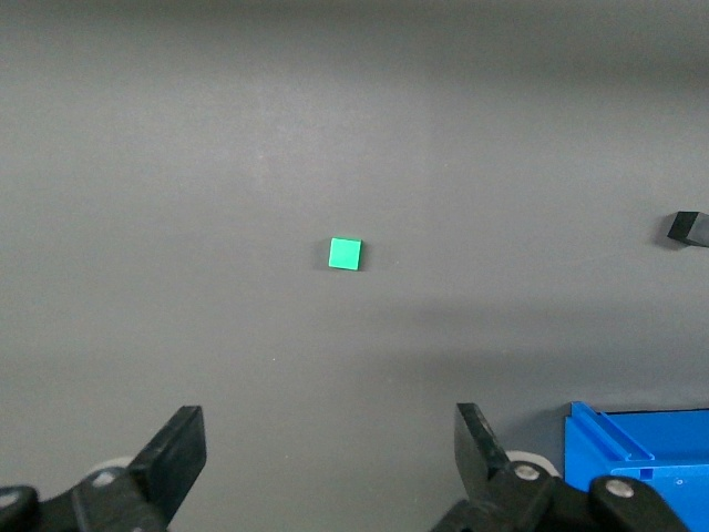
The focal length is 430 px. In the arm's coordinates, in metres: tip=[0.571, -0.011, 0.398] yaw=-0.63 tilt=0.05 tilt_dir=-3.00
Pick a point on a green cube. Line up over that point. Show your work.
Green cube: at (346, 254)
Going straight down, the gripper lands at: (361, 281)
Error right in the image: about -0.017 m
Error up in the image: about 0.038 m
Image right, in the arm's axes = (cos(yaw), sin(yaw)) = (cos(-0.63), sin(-0.63)) = (0.808, -0.589)
Image up, in the arm's axes = (-sin(yaw), cos(yaw)) = (0.589, 0.808)
Move = error right * image right + error up * image up = -0.017 * (0.808, -0.589) + 0.038 * (0.589, 0.808) = (0.009, 0.041) m
Goal = tip + move = (0.571, -0.011) + (0.009, 0.041) = (0.580, 0.030) m
Distance to move = sqrt(0.009^2 + 0.041^2) = 0.042 m
Lined up to begin with (within 0.02 m)? 0.042 >= 0.02, so no
